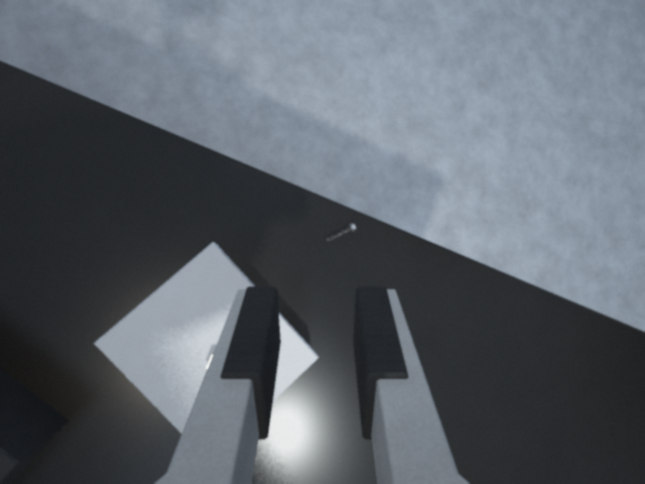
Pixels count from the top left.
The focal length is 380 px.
Query: Which is further off, the box at (188,336) or the bolt at (342,232)?
Result: Looks like the bolt.
Query: Camera-to-point (500,16) range?
Result: Estimated at 117.5 centimeters.
Query: Less than 200 centimeters between the lens and point (456,248)?
Result: Yep
Query: distance the bolt at (342,232) and the box at (188,336)
Result: About 10.7 centimeters apart.
Query: Is point (261,41) further back in the scene than point (424,244)?
Result: Yep
Query: Give the depth of point (536,115) relative to the camera.
Result: The depth is 117.5 centimeters.
